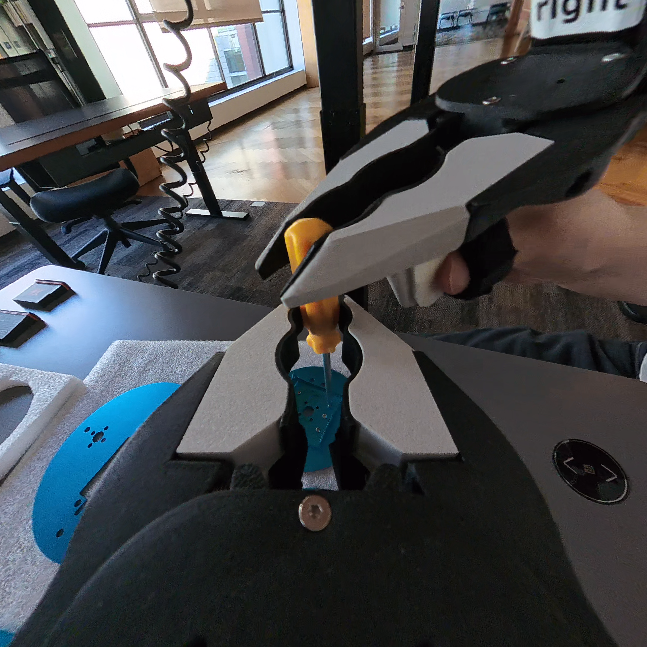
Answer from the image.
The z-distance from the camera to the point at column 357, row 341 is 0.099 meters.
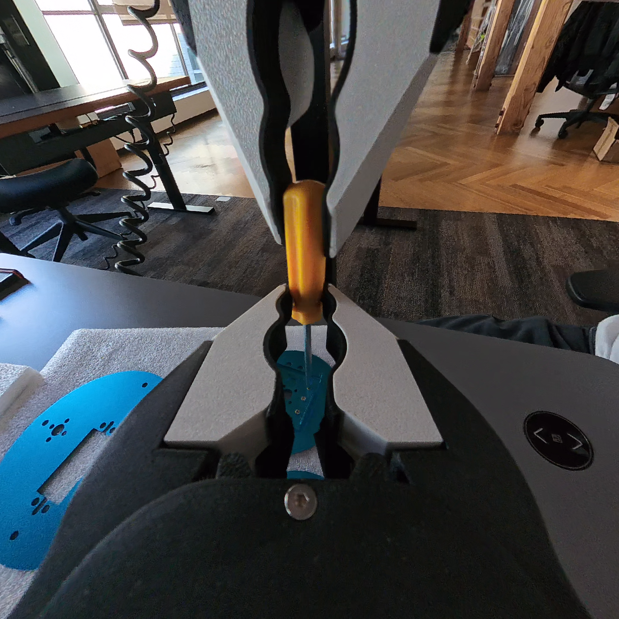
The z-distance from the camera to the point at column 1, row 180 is 1.381 meters.
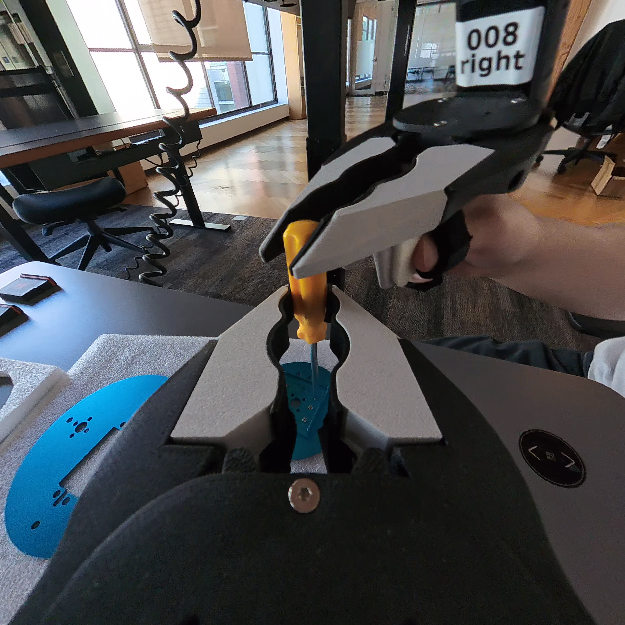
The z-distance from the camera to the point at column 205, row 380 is 0.079 meters.
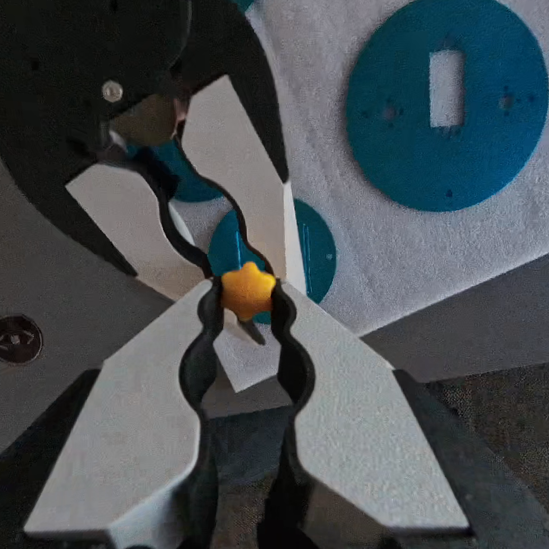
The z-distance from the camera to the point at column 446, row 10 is 0.268 meters.
